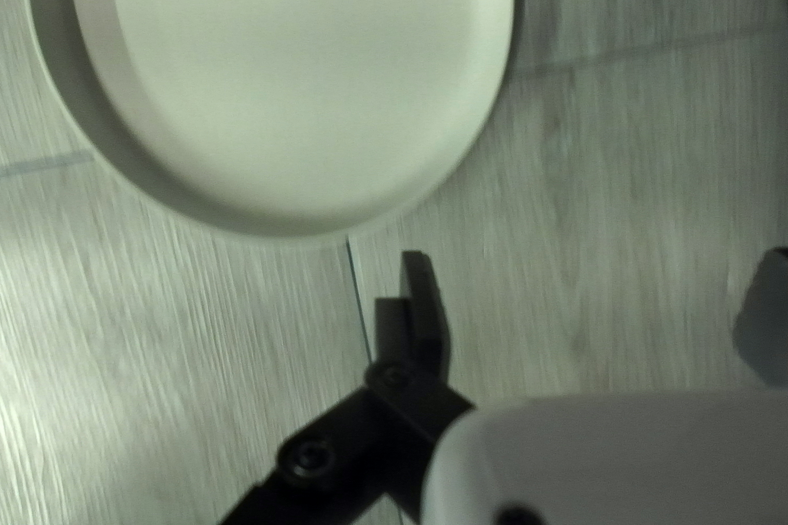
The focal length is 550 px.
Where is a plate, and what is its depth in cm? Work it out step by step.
Position in the image: (287, 112)
Opposite edges: (74, 119), (486, 119)
Size in the image = 486 - 74 = 412 px
True size ≈ 22.5 cm
Distance = focal length × true size / size in the image = 550 × 22.5 / 412 = 30.0 cm
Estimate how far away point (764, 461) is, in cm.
7.3
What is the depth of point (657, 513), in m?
0.067
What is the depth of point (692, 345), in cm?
38.5
